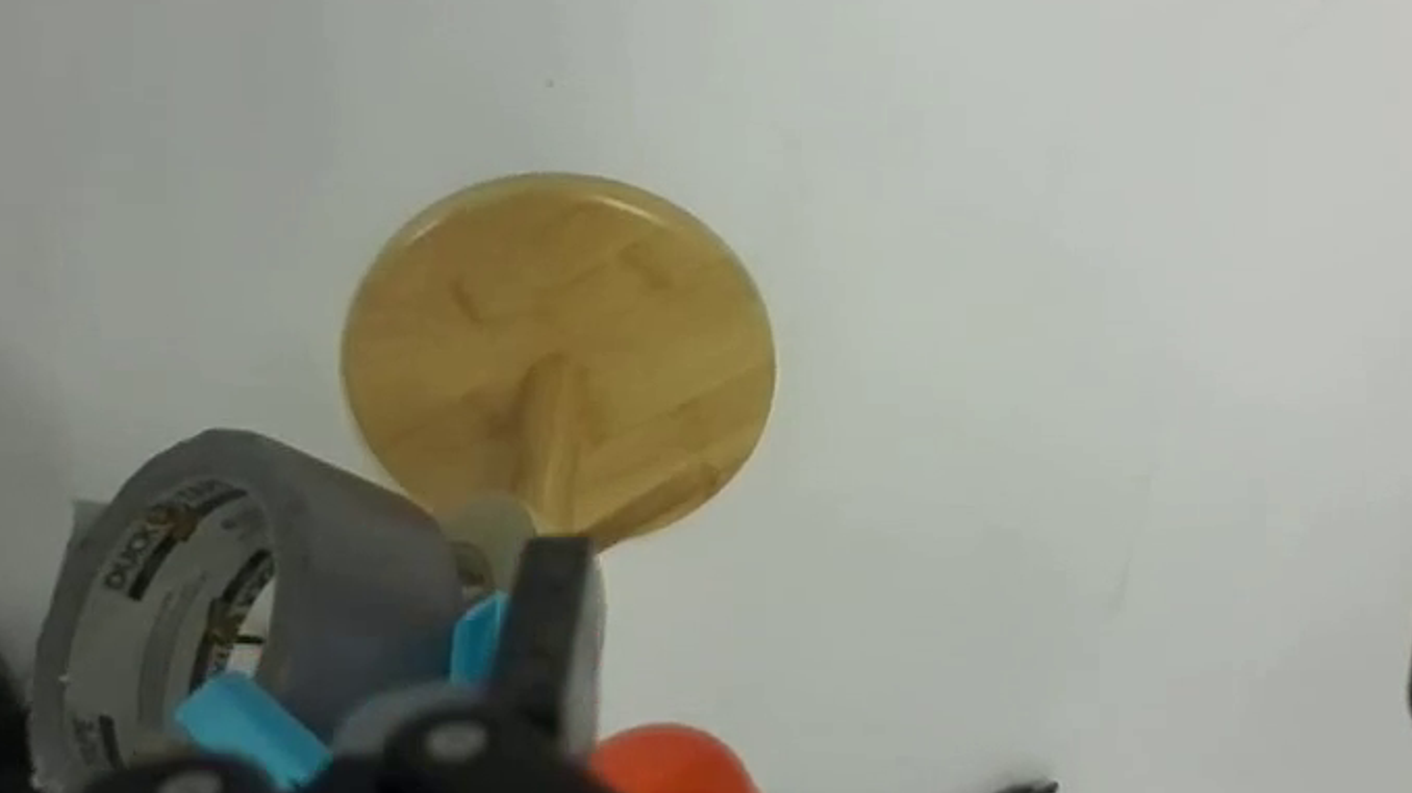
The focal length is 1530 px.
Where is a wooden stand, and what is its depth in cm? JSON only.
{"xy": [557, 336], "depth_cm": 57.0}
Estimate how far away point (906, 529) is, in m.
0.638
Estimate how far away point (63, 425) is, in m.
0.609
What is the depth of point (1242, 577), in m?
0.653
